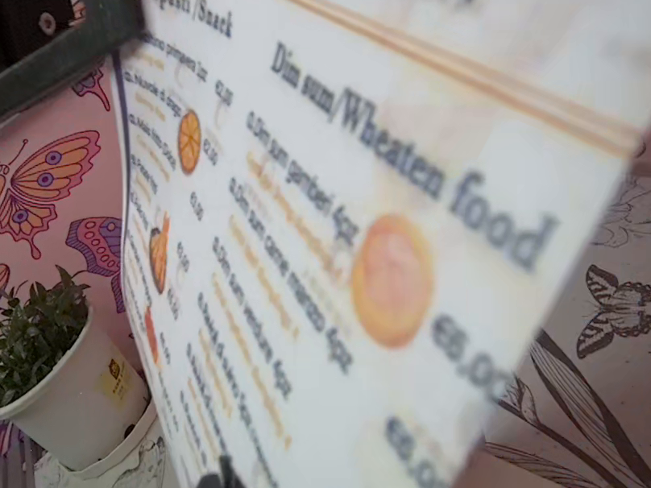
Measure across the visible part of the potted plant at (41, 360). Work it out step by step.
Real size: about 21.5 cm
Edges: (5, 300), (100, 458)
Size in the image = sqrt((100 - 5)^2 + (458 - 300)^2) = 184 px
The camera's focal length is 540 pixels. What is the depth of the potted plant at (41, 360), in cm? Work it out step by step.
Depth = focal length * real size / size in the image = 540 * 21.5 / 184 = 63.1 cm
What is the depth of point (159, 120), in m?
0.136
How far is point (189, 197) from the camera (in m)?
0.122
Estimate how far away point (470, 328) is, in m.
0.048
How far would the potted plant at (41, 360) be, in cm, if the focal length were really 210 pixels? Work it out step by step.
Depth = focal length * real size / size in the image = 210 * 21.5 / 184 = 24.5 cm
